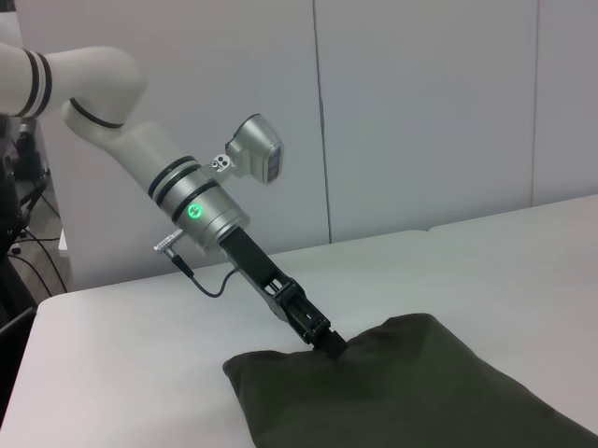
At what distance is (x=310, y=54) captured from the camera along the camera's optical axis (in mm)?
837

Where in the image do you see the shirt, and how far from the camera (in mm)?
(421, 393), 496 mm

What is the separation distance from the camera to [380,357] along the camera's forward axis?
0.56m

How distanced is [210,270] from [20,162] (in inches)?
52.30

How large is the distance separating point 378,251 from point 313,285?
15.2cm

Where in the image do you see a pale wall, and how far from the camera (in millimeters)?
(429,113), 915 millimeters

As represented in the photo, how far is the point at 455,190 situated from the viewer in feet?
3.19

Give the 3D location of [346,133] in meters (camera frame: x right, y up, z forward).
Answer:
(0.066, 0.147, 0.892)

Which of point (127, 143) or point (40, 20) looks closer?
point (127, 143)

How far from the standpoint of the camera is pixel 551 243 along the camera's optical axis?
825 millimetres

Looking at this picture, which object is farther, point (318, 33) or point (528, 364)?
point (318, 33)

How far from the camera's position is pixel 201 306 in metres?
0.73

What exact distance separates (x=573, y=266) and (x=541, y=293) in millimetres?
101

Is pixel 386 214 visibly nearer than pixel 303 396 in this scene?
No

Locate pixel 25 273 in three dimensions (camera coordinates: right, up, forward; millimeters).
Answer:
(-945, -159, 1936)

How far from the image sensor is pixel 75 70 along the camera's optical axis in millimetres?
477

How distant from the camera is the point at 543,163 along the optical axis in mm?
996

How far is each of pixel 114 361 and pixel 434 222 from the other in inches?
23.05

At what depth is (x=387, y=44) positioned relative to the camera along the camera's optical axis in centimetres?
86.2
